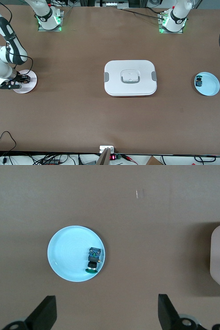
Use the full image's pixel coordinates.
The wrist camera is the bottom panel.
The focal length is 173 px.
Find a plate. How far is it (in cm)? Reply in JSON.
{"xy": [66, 257], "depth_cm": 56.8}
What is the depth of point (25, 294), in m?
0.586
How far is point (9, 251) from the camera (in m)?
0.567
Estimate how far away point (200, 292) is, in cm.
58.5
